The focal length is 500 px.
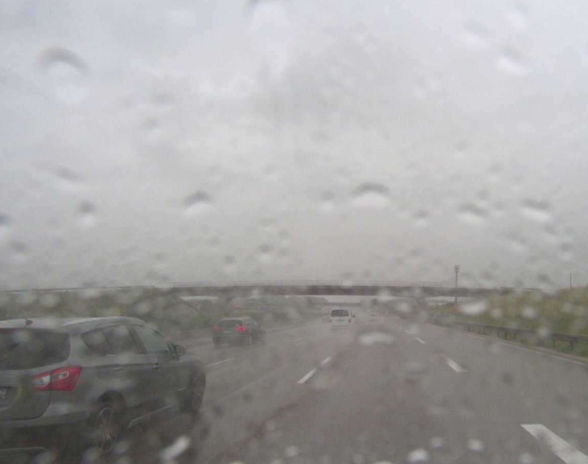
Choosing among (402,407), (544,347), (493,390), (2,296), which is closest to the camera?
(402,407)

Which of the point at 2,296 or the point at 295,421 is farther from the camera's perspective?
the point at 2,296

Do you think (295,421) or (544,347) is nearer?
(295,421)

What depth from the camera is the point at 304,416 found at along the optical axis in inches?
284

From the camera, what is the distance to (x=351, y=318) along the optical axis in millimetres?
38537

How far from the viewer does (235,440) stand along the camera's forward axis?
232 inches

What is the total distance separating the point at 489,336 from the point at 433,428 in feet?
81.5

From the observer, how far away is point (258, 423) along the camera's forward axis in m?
6.73

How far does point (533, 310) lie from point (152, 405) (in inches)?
1379

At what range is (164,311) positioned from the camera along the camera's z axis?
26270 millimetres

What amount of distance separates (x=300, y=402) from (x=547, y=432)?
13.8ft

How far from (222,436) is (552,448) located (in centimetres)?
394

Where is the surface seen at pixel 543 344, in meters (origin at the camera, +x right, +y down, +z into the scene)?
(11.40, 4.91, 20.54)

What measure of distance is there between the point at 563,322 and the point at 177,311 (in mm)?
22683

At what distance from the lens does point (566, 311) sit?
29.2 m

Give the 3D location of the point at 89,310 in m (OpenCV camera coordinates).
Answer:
(-7.51, 3.07, 20.37)

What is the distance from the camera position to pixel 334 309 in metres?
38.6

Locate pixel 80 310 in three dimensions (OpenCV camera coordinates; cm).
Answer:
(-783, 307, 2039)

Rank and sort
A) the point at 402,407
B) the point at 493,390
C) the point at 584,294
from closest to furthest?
the point at 402,407, the point at 493,390, the point at 584,294

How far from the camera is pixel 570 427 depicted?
561cm

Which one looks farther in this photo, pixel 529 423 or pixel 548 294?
pixel 548 294

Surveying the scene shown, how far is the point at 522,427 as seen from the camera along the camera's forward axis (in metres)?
5.81

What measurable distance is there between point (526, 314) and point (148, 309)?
93.4 ft
